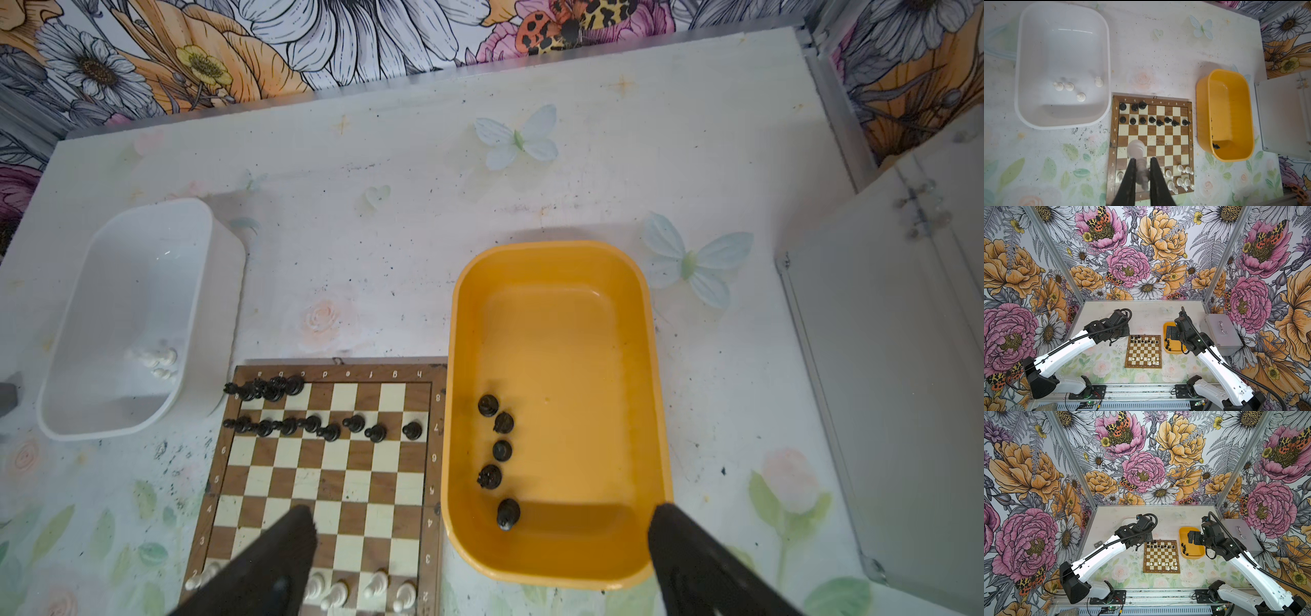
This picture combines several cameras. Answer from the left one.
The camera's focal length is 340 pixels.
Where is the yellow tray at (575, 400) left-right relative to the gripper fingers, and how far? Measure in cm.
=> Right: 9.0 centimetres.
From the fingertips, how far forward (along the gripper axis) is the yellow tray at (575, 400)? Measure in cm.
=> Roughly 19.6 centimetres.
